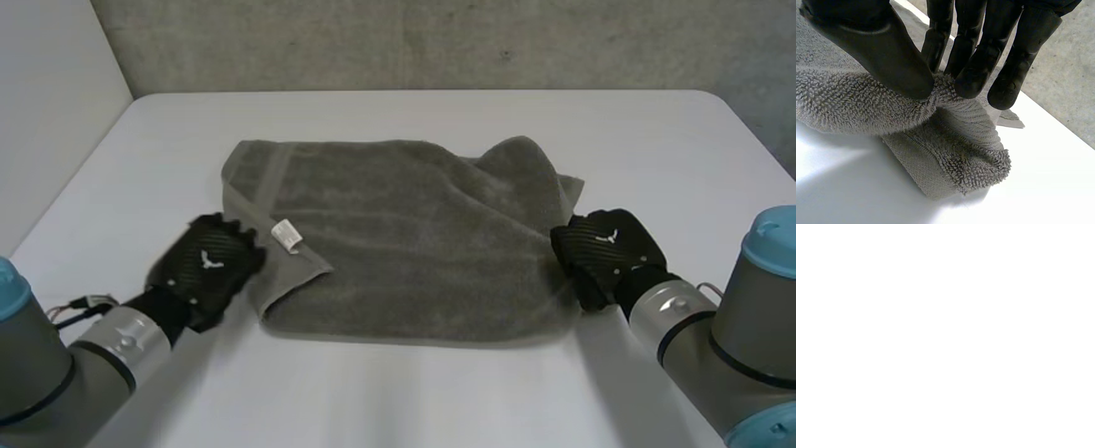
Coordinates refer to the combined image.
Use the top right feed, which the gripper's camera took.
<question>How far would I have to move to get from the point at [917, 12] to the point at [882, 195] in a straight line, in centimetres? Digits only.</question>
<answer>71.7</answer>
<question>Find the distance between the point at [1054, 132] and the camera. Measure in centimetres. Digits only.</question>
<answer>49.2</answer>
<question>What's the z-distance of the point at [1054, 192] from the camera, in centimetres? Digits only.</question>
<answer>32.2</answer>
<question>How long would a straight line from the point at [1054, 132] to the point at [1054, 192] be, in centimetres? Digits only.</question>
<answer>21.6</answer>
<question>Camera-to-point at [917, 12] range, in centimetres? Digits only.</question>
<answer>71.7</answer>
<question>How far is the point at [1075, 216] from where the picture was taken, in centimetres? Digits only.</question>
<answer>31.0</answer>
